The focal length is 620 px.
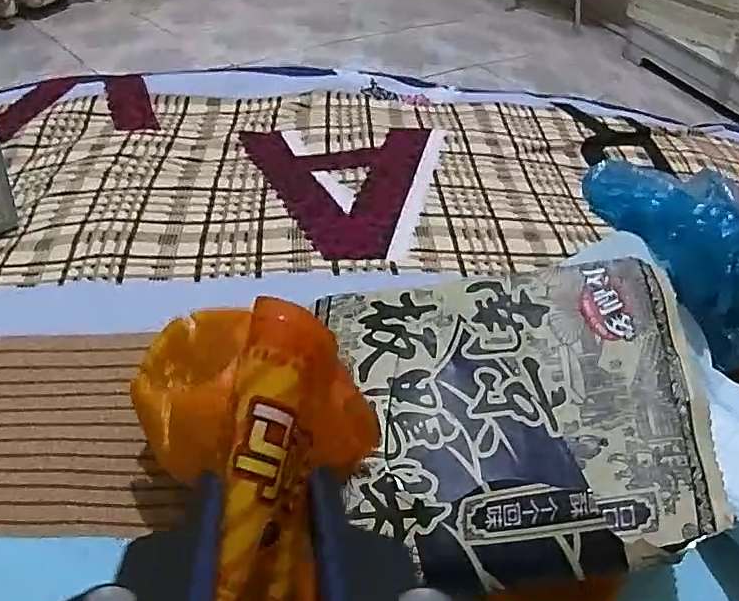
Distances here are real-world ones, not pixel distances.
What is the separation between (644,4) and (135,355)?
7.460ft

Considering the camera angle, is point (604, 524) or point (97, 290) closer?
point (604, 524)

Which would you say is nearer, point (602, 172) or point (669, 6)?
point (602, 172)

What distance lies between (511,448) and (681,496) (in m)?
0.049

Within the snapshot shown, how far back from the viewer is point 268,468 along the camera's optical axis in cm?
11.2

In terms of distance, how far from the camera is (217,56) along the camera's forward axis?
5.103ft

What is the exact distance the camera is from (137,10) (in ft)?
5.972

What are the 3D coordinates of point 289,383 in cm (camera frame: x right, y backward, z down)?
(-1.6, -12.0, 1.6)

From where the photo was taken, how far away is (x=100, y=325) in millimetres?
192

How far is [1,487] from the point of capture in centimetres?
14.4

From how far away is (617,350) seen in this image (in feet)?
0.550

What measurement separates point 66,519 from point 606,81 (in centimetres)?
201.7

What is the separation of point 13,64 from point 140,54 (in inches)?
15.11

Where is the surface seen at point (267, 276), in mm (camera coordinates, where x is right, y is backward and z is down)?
(-36, -220, -9)

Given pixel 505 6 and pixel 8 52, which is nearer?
pixel 8 52

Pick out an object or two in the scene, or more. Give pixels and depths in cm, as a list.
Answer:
- blue plastic bag (696, 240): 20.0 cm
- dark snack packet (526, 420): 15.9 cm
- plaid blanket (166, 200): 24.7 cm
- orange plastic wrapper (266, 400): 11.8 cm

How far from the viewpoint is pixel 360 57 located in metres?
1.631

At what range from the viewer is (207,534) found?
0.091 metres
